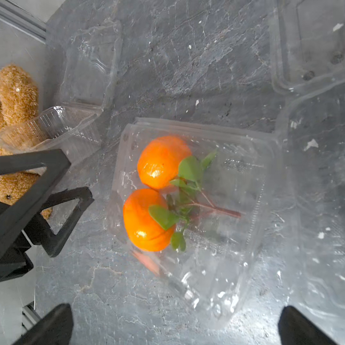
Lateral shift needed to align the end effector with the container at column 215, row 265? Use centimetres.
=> 3.9 centimetres to the right
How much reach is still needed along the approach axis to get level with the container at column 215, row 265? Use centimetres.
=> 11.6 centimetres
